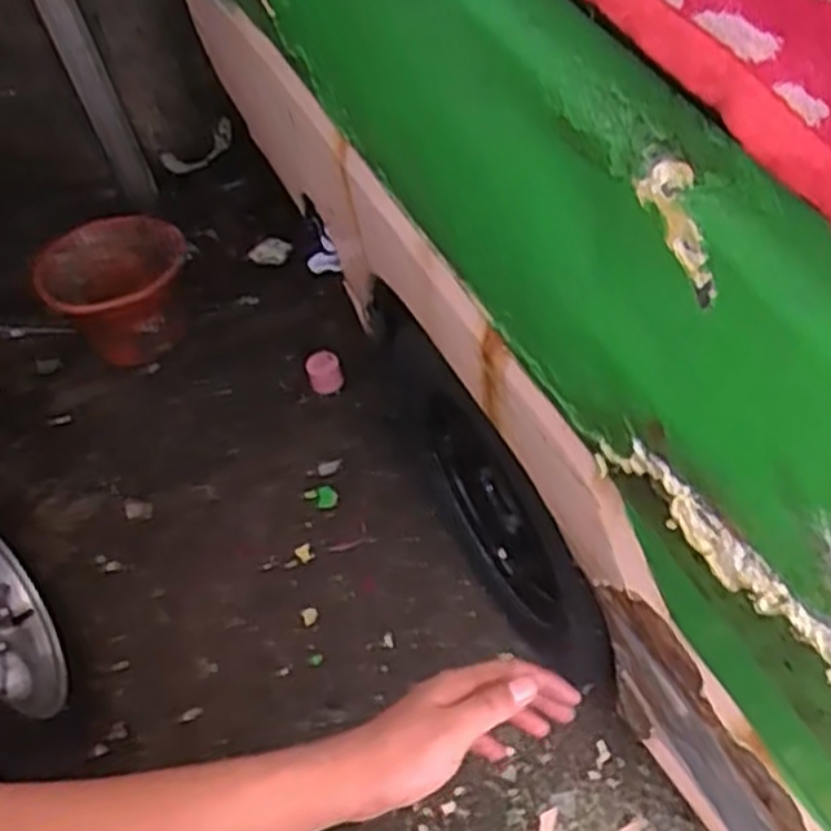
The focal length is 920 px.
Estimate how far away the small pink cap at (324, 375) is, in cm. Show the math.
Opposite edges: (318, 350), (332, 394)
Actual size: about 9.0 cm
Apparent size = sqrt((332 - 318)^2 + (394 - 350)^2) = 46 px
Distance from the camera = focal length * actual size / apparent size = 920 * 9.0 / 46 = 180.0 cm
